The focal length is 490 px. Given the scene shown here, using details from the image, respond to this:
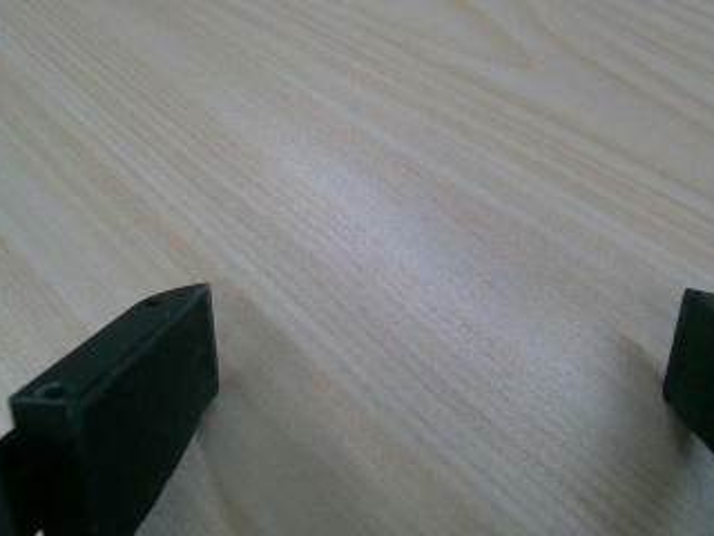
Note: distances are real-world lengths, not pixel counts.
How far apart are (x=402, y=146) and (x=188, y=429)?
0.085 m

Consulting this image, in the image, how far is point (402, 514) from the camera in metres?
0.088

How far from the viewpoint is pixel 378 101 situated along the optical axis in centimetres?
13.5

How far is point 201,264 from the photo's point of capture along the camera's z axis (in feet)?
0.379

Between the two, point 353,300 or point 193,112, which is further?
point 193,112

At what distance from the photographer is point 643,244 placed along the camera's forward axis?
10.9cm

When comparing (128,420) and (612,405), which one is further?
(612,405)

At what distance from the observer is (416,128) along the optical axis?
0.130m

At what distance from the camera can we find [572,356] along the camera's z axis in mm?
99

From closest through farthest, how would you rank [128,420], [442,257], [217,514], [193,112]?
[128,420]
[217,514]
[442,257]
[193,112]

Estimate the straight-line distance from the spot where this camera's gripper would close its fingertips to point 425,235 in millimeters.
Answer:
17

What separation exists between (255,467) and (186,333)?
0.033 metres

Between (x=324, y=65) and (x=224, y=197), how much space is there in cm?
5.2

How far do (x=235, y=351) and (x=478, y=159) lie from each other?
2.99 inches

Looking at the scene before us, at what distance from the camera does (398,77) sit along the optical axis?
0.458ft

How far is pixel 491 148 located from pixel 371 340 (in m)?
0.061

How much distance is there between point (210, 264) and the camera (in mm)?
115

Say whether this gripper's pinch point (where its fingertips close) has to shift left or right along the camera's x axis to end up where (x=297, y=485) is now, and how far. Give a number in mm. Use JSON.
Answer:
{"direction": "left", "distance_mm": 28}

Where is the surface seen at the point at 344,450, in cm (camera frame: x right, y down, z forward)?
(-0.2, 3.5, 9.4)

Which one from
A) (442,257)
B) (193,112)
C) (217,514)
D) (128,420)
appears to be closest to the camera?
(128,420)

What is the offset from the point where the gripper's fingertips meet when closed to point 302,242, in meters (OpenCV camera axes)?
(-0.030, -0.015, 0.005)

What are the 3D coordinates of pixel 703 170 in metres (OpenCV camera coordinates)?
(0.089, -0.025, 0.118)

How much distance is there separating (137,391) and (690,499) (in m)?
0.096

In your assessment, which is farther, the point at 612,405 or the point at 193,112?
the point at 193,112

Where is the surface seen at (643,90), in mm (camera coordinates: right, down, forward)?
(81, -50, 131)

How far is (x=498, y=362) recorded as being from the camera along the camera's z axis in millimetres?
99

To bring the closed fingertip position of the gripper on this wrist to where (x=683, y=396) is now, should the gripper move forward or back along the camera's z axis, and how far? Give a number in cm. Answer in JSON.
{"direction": "back", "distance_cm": 3.4}
